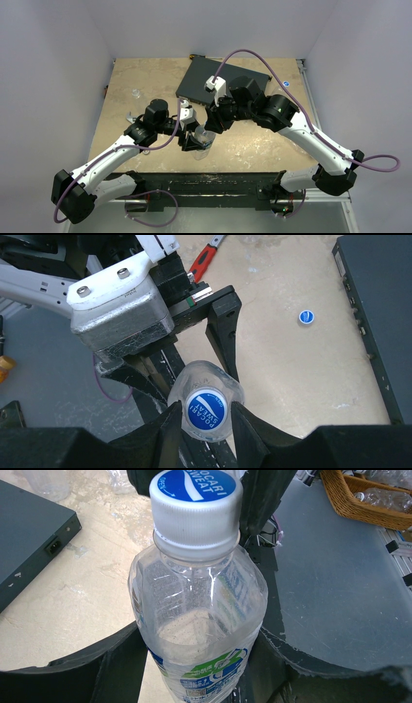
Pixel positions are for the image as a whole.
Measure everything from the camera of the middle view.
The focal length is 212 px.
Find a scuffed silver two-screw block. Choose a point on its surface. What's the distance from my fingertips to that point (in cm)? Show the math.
Where the fingertips would meet: at (206, 406), depth: about 14.6 cm
Scuffed silver two-screw block: at (116, 315), depth: about 9.1 cm
Ahead = object depth - fingertip depth = 9.1 - 14.6 = -5.5 cm
Right of the fingertips: about -3.8 cm
Down from the fingertips: about -5.3 cm
Total distance = sqrt(ahead^2 + right^2 + down^2) = sqrt((-5.5)^2 + (-3.8)^2 + (-5.3)^2) = 8.5 cm
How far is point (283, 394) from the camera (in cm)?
43.1
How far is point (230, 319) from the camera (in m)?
0.17
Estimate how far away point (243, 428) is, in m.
0.10
